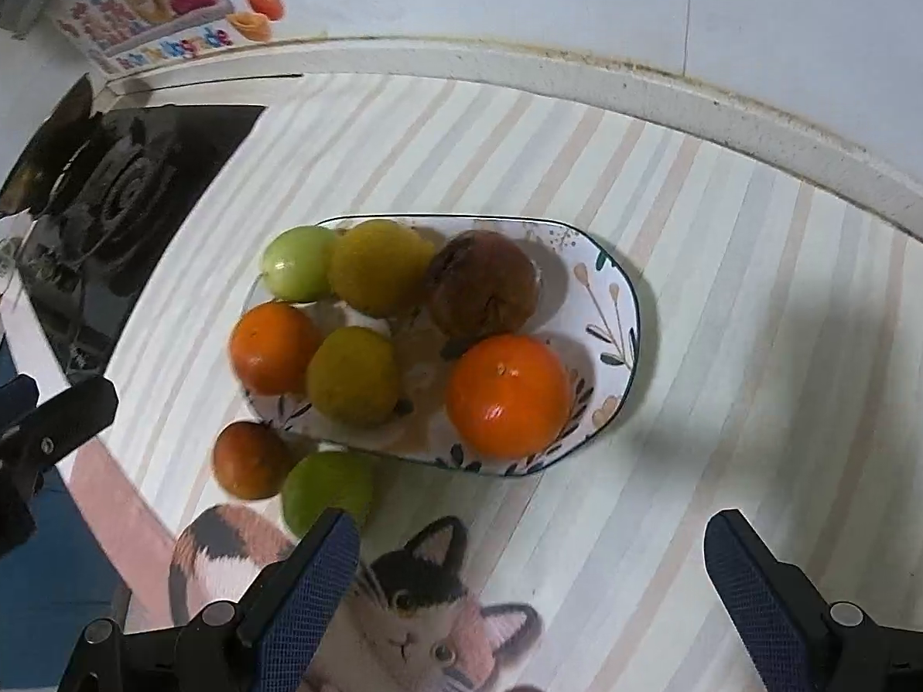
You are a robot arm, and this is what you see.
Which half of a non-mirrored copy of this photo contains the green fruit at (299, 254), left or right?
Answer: left
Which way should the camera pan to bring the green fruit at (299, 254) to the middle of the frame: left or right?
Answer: left
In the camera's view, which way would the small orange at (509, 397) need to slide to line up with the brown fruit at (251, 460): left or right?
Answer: left
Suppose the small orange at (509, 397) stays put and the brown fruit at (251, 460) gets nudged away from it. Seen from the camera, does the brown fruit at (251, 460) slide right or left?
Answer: left
